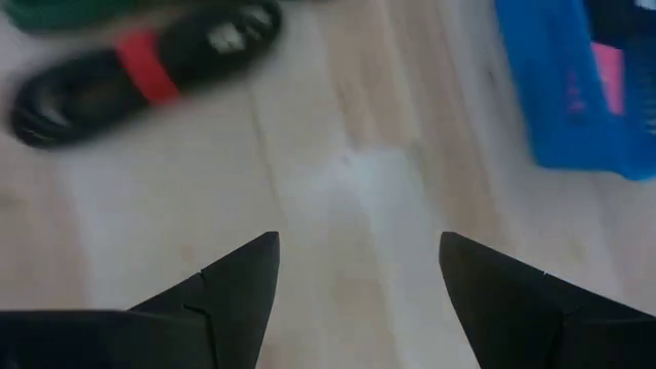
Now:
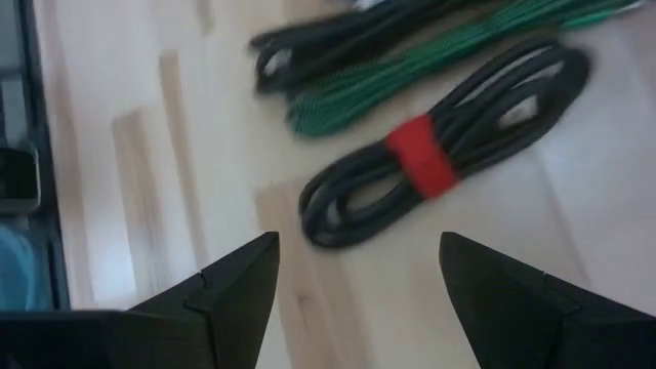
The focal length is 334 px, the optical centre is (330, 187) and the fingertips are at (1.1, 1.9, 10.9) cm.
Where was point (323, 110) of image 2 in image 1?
out of view
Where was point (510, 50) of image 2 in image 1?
out of view
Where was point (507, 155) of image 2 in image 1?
[225, 74]
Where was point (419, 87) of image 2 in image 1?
[154, 4]
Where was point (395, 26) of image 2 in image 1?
out of view
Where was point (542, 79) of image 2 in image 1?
[248, 18]
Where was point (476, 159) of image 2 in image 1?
[197, 75]
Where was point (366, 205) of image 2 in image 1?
[91, 105]
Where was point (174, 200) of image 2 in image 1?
out of view
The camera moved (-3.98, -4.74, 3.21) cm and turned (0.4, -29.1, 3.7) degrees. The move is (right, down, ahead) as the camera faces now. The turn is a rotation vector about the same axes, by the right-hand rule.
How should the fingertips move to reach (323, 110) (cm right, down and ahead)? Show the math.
In image 1: out of view, so can't triangulate
Depth: about 15.4 cm
Right of the camera = (x - centre x) * depth / focal length = (323 - 330) * 15.4 / 334 = -0.3 cm
Down from the camera = (y - centre y) * depth / focal length = (110 - 187) * 15.4 / 334 = -3.6 cm
From the fingertips = (right, down, depth) - fingertips = (-0.3, -3.6, 15.4) - (1.1, 1.9, 10.9) = (-1.4, -5.5, 4.5) cm
Is that point where the fingertips would close? no
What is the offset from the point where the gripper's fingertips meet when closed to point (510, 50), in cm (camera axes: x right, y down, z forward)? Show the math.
In image 1: out of view, so can't triangulate
Depth: about 13.2 cm
Right of the camera = (x - centre x) * depth / focal length = (510 - 330) * 13.2 / 334 = 7.1 cm
Down from the camera = (y - centre y) * depth / focal length = (50 - 187) * 13.2 / 334 = -5.4 cm
From the fingertips = (right, down, depth) - fingertips = (7.1, -5.4, 13.2) - (1.1, 1.9, 10.9) = (6.0, -7.3, 2.3) cm
Is that point where the fingertips would close? no
